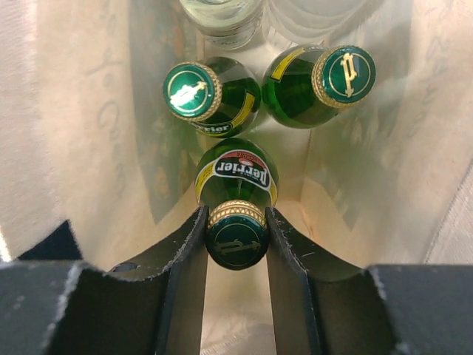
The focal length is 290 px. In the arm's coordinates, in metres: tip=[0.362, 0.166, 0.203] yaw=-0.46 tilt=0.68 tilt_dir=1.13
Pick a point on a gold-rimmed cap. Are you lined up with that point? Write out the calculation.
Gold-rimmed cap: pixel (237, 242)
Going straight down, the gripper lands at: (237, 212)
Error right in the image ≈ 0.001 m
Error up in the image ≈ -0.004 m
Image right, in the arm's axes = (cos(yaw), sin(yaw)) = (cos(-0.46), sin(-0.46)) = (0.896, -0.444)
Image up, in the arm's axes = (-sin(yaw), cos(yaw)) = (0.444, 0.896)
Move = error right × image right + error up × image up = 0.001 × (0.896, -0.444) + (-0.004) × (0.444, 0.896) = (-0.001, -0.004) m
Goal = tip + move = (0.362, 0.166) + (-0.001, -0.004) = (0.361, 0.162) m
Distance to move = √((-0.001)² + (-0.004)²) = 0.004 m
Lined up (within 0.02 m)? 0.004 < 0.02, so yes
